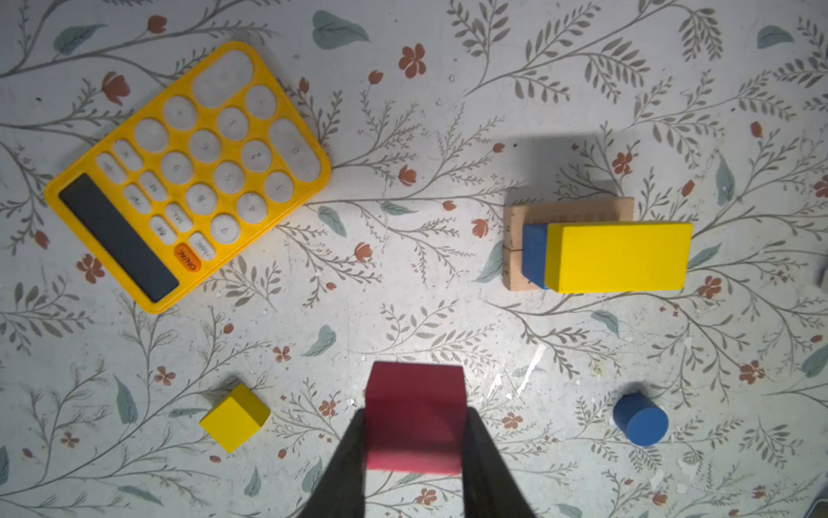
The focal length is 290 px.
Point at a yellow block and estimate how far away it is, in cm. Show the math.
Pixel: (231, 423)
Edge pixels: (220, 403), (252, 435)
Apparent span = sqrt((252 - 220)^2 + (435 - 403)^2) = 45 px
Actual span: about 2.9 cm
Distance from the camera = focal length * actual span / apparent span = 290 * 2.9 / 45 = 18.7 cm
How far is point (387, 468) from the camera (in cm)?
9.3
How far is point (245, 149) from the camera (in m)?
0.164
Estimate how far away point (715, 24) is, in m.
0.171
